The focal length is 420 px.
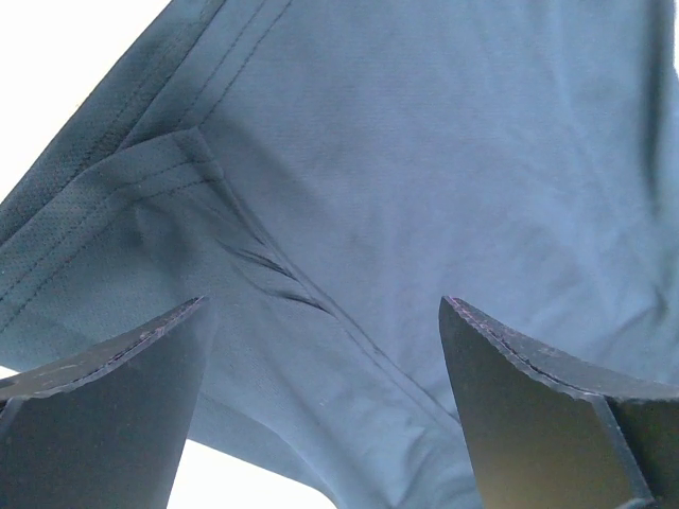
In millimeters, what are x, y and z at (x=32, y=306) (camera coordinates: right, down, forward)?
(-116, 17, 154)

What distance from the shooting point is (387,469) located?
0.934 ft

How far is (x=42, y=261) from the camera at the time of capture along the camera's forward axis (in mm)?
150

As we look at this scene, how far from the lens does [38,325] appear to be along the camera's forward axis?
157mm

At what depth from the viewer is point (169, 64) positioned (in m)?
0.143

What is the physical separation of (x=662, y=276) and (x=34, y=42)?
1.388 feet

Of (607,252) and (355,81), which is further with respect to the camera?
(607,252)

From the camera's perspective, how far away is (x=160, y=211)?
16.0cm

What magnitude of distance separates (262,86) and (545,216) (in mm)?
186

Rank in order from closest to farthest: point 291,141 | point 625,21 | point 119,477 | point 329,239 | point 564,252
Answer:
1. point 119,477
2. point 291,141
3. point 329,239
4. point 625,21
5. point 564,252

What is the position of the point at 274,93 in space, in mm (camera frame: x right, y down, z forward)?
(-27, -65, 161)

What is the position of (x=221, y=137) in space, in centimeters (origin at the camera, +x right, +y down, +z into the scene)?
(-4.7, -4.7, 15.9)

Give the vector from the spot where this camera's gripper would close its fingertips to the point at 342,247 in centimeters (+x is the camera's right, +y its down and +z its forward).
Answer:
(0.6, -2.2, 5.1)

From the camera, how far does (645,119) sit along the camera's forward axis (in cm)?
25.5

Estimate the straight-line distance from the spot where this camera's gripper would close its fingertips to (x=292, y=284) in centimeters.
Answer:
5.1

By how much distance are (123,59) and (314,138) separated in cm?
7.3

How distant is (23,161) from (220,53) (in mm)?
76

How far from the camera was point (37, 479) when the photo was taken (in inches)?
2.62

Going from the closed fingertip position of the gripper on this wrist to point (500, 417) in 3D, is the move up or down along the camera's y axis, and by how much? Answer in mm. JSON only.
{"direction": "down", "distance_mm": 21}

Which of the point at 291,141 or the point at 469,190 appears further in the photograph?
the point at 469,190

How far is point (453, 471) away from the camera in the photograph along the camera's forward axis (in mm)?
320

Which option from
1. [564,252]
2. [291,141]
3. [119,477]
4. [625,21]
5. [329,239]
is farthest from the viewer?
[564,252]

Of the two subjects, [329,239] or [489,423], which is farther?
[329,239]

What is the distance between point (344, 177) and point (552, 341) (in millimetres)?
221

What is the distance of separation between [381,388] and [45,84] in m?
0.215

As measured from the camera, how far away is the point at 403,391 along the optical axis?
10.23 inches

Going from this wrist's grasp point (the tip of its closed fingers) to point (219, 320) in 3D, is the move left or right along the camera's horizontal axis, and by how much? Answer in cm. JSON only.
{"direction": "left", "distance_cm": 5.0}
